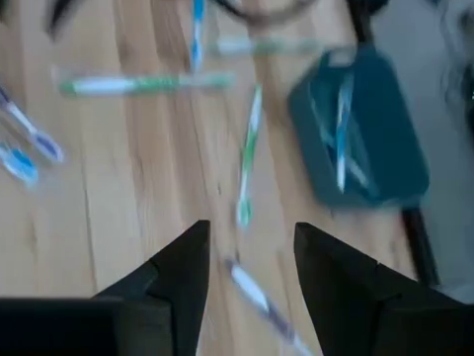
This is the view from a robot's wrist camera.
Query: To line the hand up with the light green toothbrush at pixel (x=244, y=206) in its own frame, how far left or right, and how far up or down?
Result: 1.2 cm to the right; 9.5 cm down
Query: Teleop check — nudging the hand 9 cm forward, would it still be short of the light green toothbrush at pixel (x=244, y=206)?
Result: yep
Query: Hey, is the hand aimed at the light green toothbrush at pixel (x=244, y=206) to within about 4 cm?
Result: nope
